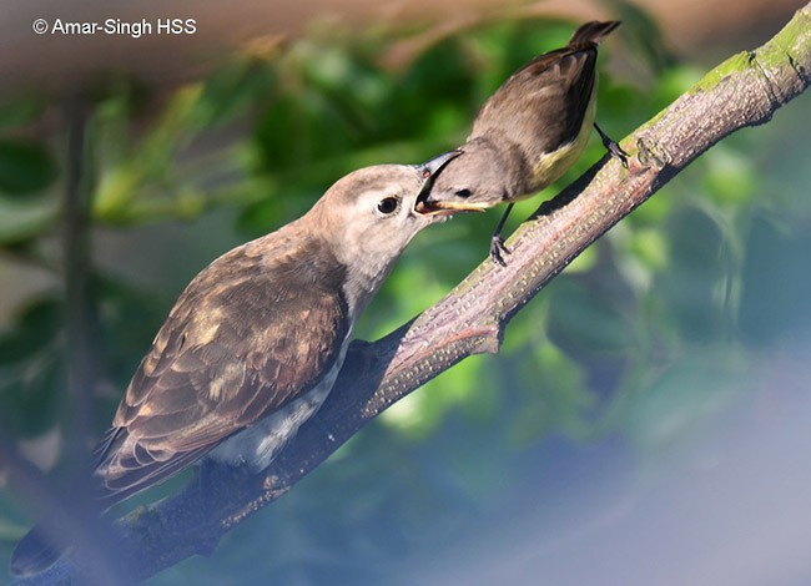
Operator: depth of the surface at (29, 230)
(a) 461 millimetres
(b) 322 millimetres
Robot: a
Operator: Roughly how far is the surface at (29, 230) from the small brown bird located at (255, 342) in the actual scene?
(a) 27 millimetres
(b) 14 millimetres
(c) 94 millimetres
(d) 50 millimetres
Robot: c
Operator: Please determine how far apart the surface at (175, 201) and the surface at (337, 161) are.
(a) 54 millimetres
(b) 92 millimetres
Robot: a
